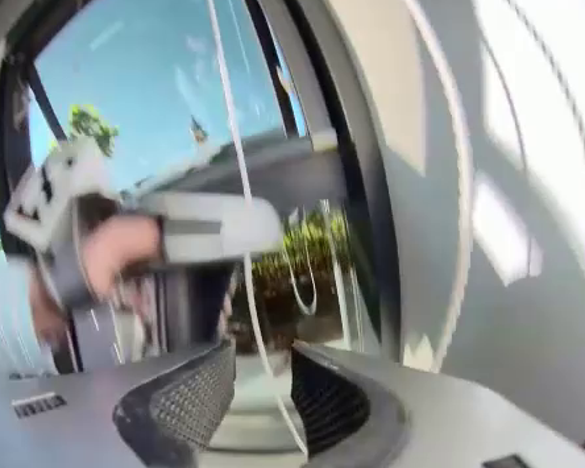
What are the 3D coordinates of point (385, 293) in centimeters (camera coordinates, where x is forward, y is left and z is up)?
(25.7, -12.7, -7.9)

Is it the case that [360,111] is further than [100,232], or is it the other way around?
[360,111]

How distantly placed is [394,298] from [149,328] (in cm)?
28.5

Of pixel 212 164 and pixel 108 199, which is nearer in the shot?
pixel 108 199

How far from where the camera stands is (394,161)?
205 mm

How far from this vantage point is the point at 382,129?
0.206 m

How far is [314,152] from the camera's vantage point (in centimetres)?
26.0

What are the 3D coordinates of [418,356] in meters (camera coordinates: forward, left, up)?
(0.215, -0.167, -0.154)

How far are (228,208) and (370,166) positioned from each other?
7.27 inches

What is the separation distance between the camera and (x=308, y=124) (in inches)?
9.62

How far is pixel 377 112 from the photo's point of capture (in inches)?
7.99

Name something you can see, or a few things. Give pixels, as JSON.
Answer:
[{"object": "chain", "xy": [224, 75]}]

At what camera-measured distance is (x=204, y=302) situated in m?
0.130

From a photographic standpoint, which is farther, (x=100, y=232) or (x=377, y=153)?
(x=377, y=153)

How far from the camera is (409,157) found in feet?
0.582

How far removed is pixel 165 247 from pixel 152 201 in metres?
0.029

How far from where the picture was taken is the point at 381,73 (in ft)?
0.540

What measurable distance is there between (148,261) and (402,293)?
0.287 metres
